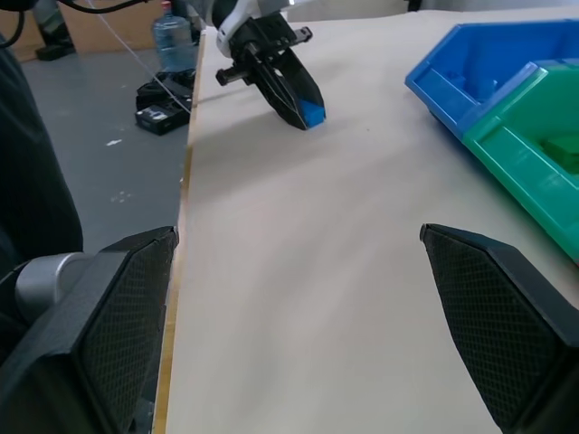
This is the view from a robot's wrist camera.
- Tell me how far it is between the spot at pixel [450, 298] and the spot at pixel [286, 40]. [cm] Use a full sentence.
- The 3D distance between the spot at pixel [450, 298] and the spot at pixel [286, 40] comes to 29.8 centimetres.
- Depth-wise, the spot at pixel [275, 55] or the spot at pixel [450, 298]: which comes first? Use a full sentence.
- Between the spot at pixel [275, 55] and the spot at pixel [450, 298], the one that comes first in depth is the spot at pixel [450, 298].
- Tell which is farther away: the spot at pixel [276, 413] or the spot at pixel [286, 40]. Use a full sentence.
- In this photo, of the spot at pixel [276, 413] and the spot at pixel [286, 40], the more distant one is the spot at pixel [286, 40].
